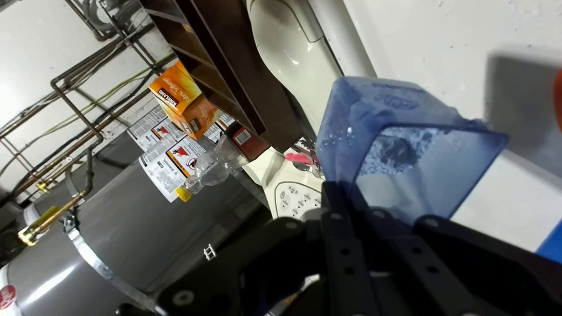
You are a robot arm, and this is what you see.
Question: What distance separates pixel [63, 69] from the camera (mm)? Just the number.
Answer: 1841

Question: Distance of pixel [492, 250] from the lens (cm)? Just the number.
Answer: 10.3

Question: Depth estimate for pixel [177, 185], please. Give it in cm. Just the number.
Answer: 111.5

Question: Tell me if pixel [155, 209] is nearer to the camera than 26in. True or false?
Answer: false

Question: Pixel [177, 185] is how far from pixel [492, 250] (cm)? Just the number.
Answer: 110.3

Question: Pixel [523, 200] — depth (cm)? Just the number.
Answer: 26.3

